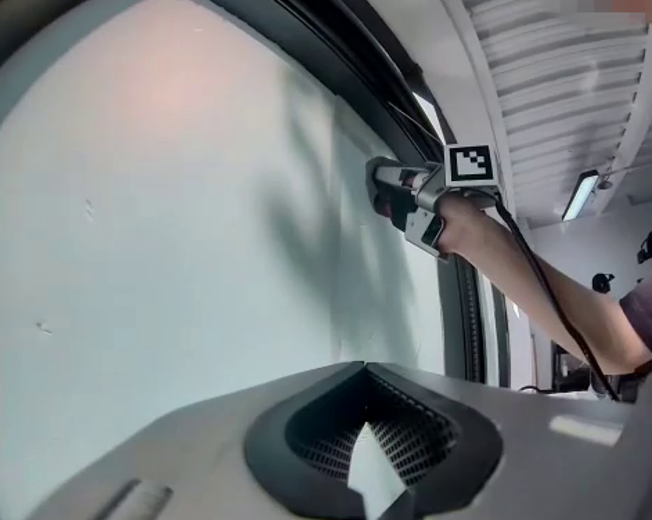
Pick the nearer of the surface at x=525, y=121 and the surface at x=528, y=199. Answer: surface at x=525, y=121
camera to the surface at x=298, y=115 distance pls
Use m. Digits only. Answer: 0.258
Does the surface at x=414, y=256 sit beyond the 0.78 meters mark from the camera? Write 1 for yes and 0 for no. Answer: 0
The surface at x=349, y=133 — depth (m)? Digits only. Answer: 0.340
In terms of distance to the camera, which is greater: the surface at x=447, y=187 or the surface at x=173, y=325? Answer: surface at x=447, y=187
